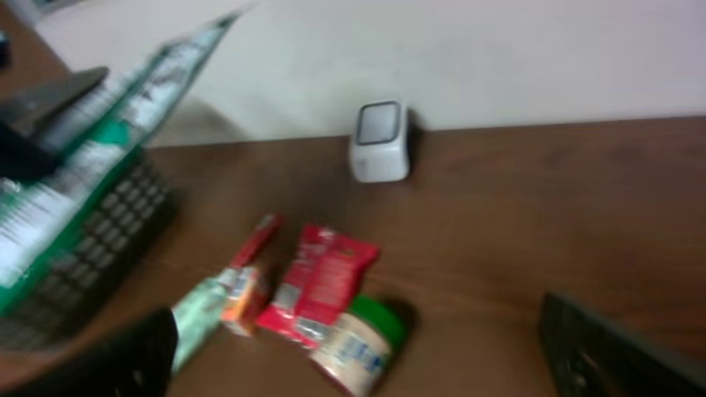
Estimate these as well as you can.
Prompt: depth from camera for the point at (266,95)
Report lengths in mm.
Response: 729

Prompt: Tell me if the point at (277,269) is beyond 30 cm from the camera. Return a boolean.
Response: true

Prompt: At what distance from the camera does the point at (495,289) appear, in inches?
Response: 16

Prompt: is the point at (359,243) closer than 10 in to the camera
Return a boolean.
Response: false

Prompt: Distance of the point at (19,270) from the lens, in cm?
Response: 23

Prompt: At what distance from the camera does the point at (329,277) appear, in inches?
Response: 18

